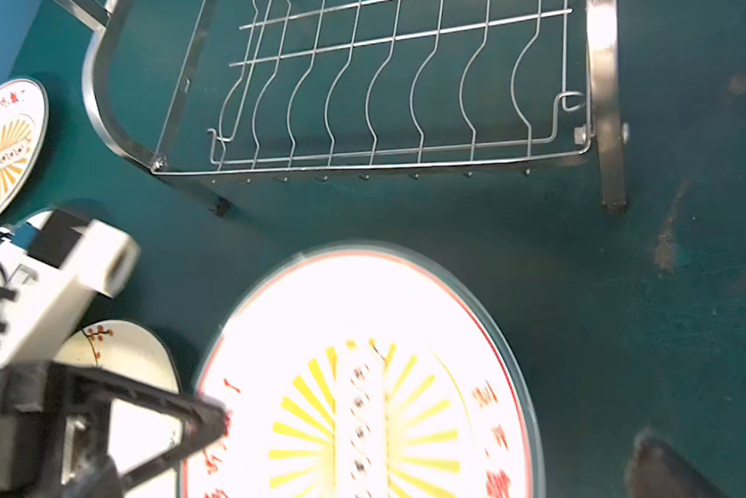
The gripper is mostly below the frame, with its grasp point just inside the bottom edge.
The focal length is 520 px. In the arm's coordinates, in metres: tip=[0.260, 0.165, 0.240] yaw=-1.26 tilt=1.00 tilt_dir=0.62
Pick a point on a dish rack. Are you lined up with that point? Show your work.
Dish rack: pixel (412, 45)
Where the gripper would land if lowered vertically: (502, 465)
Error right in the image ≈ -0.054 m
Error up in the image ≈ 0.286 m
Image right, in the arm's axes = (cos(yaw), sin(yaw)) = (cos(-1.26), sin(-1.26)) = (0.306, -0.952)
Image up, in the arm's axes = (-sin(yaw), cos(yaw)) = (0.952, 0.306)
Move = error right × image right + error up × image up = -0.054 × (0.306, -0.952) + 0.286 × (0.952, 0.306) = (0.256, 0.139) m
Target = tip + move = (0.260, 0.165) + (0.256, 0.139) = (0.516, 0.304) m
Length of the move = √(0.256² + 0.139²) = 0.291 m
Lined up (within 0.02 m)? 0.291 ≥ 0.02, so no
